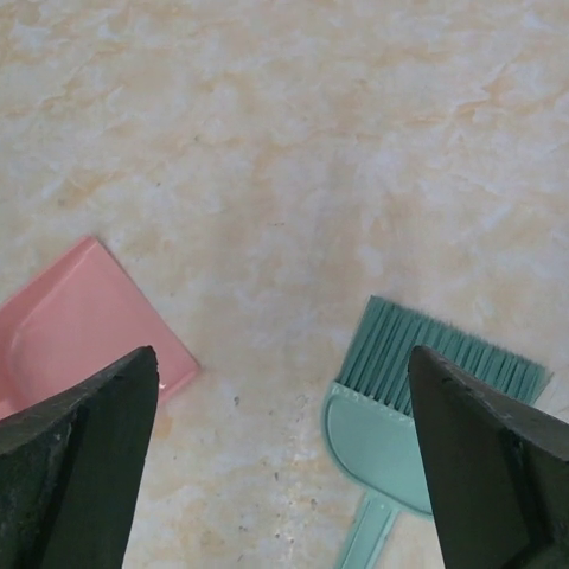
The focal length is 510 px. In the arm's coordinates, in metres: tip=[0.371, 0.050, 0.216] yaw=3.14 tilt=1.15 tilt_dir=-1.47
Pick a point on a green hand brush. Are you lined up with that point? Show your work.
Green hand brush: pixel (369, 427)
Where the gripper would land if lowered straight down: (356, 399)
Gap right in the image ≈ 0.007 m
Gap up in the image ≈ -0.017 m
Image right, in the arm's axes = (cos(yaw), sin(yaw)) = (cos(3.14), sin(3.14)) = (-1.000, 0.002)
Image up, in the arm's axes = (-sin(yaw), cos(yaw)) = (-0.002, -1.000)
Move = gap right × image right + gap up × image up = 0.007 × (-1.000, 0.002) + (-0.017) × (-0.002, -1.000) = (-0.007, 0.017) m
Target = tip + move = (0.371, 0.050) + (-0.007, 0.017) = (0.364, 0.067) m
Length of the move = √((-0.007)² + 0.017²) = 0.018 m
Lined up (within 0.02 m)? 0.018 < 0.02, so yes
